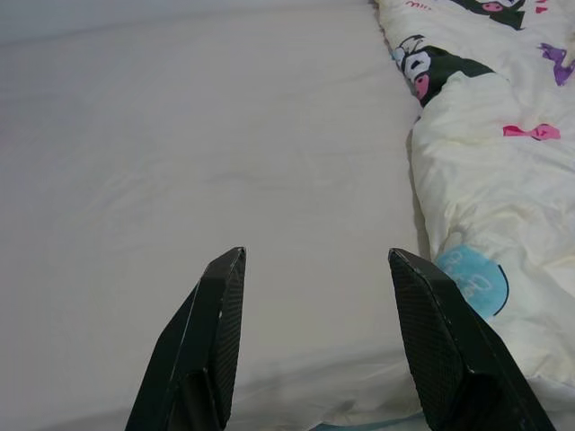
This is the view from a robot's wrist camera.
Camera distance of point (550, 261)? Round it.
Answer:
Around 33 cm
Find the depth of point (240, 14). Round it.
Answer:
Around 88 cm
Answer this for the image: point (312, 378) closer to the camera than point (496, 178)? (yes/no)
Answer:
Yes
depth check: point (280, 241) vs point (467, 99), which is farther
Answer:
Point (467, 99)
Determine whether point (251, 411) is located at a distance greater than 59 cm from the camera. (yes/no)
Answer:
No
